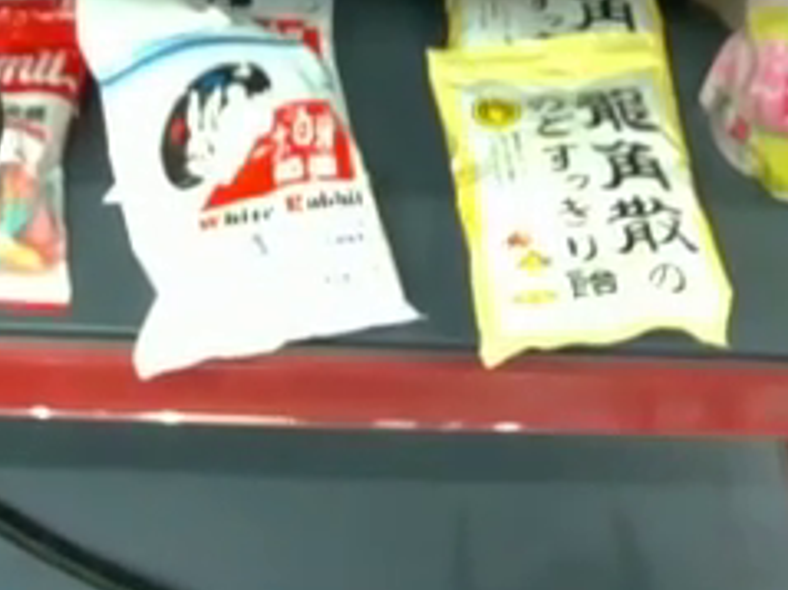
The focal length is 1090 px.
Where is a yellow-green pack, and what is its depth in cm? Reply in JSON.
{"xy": [595, 268], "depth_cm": 45.0}
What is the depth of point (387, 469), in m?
0.723
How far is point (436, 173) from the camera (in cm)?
49.8
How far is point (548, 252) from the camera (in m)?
0.458
